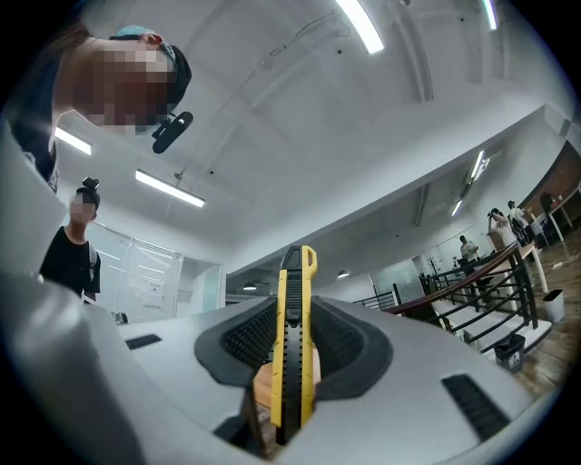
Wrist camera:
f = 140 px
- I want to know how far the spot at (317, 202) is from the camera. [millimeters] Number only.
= 2084
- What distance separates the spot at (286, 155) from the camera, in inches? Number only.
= 101.0
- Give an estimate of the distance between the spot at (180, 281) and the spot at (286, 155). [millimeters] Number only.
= 3590
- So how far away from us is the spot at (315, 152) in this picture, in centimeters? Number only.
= 253.0
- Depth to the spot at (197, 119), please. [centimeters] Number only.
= 166.8
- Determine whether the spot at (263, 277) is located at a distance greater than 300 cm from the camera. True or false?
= True.
